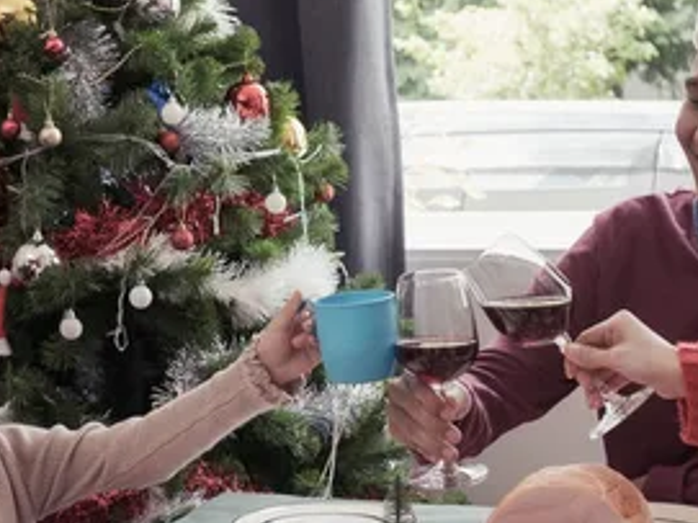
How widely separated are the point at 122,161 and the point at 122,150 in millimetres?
18

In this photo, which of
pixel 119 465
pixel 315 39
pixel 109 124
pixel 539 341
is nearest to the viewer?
pixel 539 341

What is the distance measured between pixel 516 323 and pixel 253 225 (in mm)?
1185

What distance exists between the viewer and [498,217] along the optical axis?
360cm

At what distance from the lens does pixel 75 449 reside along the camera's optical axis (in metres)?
2.11

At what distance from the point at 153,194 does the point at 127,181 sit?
0.25 ft

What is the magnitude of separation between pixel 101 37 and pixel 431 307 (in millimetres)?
1362

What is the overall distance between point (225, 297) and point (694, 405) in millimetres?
1315

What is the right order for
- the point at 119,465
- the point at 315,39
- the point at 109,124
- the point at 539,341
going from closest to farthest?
the point at 539,341
the point at 119,465
the point at 109,124
the point at 315,39

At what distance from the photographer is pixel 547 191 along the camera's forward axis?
3575 millimetres

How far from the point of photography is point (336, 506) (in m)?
1.96

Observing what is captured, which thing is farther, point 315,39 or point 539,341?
point 315,39

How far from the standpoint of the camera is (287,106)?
9.55 ft

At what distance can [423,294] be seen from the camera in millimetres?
1601

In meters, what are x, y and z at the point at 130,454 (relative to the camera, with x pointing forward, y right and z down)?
(2.09, -0.27, 0.24)

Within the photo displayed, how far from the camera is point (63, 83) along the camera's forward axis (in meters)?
2.72

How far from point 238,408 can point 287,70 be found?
1.42 metres

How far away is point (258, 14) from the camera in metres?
3.34

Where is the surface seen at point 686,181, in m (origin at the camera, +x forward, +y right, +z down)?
(3.46, 0.68, -0.16)

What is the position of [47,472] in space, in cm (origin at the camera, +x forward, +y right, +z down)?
(211, -37, 26)

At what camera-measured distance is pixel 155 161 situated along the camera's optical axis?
282 centimetres

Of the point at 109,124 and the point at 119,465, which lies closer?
the point at 119,465

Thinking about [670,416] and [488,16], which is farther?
[488,16]
